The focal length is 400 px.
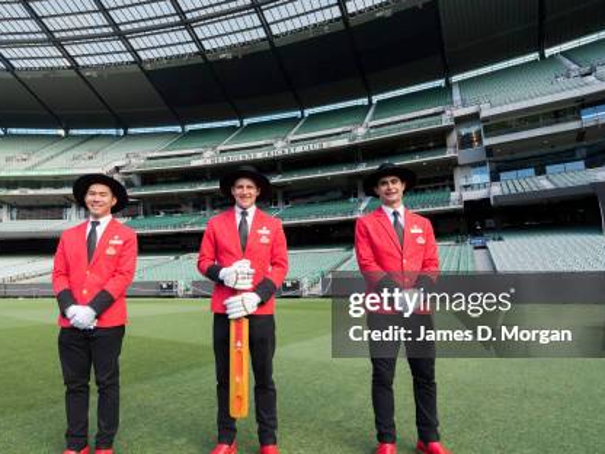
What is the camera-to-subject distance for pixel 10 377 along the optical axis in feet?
16.0

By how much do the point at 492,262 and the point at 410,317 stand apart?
1957 centimetres

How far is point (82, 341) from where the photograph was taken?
109 inches

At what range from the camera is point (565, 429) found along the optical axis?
3.61 m

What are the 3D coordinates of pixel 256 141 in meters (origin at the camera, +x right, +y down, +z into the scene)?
(-3.95, -7.13, 33.13)

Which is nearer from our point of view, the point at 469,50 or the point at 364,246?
the point at 364,246

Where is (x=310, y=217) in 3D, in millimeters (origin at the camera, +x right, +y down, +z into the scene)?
(412, -693, 28572)

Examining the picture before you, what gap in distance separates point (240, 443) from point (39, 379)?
334 cm

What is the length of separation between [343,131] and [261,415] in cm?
2943

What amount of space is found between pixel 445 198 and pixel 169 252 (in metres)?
21.0

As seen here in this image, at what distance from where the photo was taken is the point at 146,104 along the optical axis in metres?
35.4

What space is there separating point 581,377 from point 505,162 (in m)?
23.2

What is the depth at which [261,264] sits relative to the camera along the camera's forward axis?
3.10m

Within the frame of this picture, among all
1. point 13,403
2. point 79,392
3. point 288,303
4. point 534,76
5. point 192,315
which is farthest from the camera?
point 534,76

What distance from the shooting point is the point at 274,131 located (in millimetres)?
34725

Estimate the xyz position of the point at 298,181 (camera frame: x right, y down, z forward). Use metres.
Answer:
(-0.43, -3.54, 30.96)

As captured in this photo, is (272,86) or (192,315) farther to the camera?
(272,86)

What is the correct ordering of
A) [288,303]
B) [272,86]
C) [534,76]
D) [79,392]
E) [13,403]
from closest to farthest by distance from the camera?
1. [79,392]
2. [13,403]
3. [288,303]
4. [534,76]
5. [272,86]

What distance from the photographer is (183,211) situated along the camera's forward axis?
113ft

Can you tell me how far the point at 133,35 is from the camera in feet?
89.2

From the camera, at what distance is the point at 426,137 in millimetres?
29655

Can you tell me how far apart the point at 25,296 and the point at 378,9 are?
94.5 feet

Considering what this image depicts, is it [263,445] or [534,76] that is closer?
[263,445]
